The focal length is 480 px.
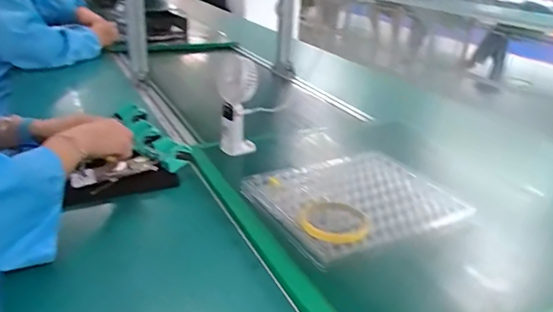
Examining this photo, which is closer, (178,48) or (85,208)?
(85,208)

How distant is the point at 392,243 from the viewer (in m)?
0.636

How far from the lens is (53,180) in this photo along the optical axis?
66.1 cm

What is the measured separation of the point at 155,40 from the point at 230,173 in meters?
1.525

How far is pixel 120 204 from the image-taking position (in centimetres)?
79.3

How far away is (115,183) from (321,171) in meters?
0.353

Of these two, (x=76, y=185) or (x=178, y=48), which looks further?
(x=178, y=48)

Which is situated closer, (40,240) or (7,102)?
(40,240)

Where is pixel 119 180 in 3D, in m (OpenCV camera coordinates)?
(-0.273, 0.043, 0.828)

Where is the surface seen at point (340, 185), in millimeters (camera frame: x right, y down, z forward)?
(106, 48, 786)

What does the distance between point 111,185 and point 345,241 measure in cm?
42.6

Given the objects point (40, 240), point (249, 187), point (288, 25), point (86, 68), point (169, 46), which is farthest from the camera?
point (169, 46)

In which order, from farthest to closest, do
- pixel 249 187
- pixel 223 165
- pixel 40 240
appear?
pixel 223 165 → pixel 249 187 → pixel 40 240

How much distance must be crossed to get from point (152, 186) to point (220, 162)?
15.7cm

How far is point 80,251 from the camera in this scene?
0.754 metres

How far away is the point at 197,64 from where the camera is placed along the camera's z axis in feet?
8.004

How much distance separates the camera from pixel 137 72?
4.659ft

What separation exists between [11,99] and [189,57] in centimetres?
87.5

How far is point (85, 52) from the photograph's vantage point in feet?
6.532

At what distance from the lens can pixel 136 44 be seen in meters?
1.460

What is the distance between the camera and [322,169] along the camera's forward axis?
0.815m

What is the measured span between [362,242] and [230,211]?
0.713 ft

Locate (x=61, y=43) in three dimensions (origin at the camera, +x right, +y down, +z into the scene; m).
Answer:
(-0.962, -0.504, 2.132)
